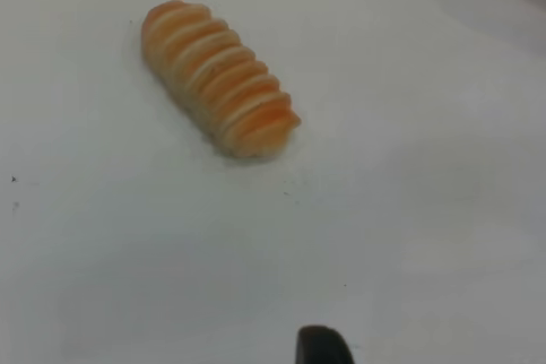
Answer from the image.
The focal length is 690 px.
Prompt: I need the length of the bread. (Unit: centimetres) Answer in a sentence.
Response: Lengthwise, the bread comes in at around 13.8 cm.

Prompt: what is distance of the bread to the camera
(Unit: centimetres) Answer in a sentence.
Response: The z-distance from the camera to the bread is 46.3 cm.

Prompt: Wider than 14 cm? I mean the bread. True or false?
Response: false

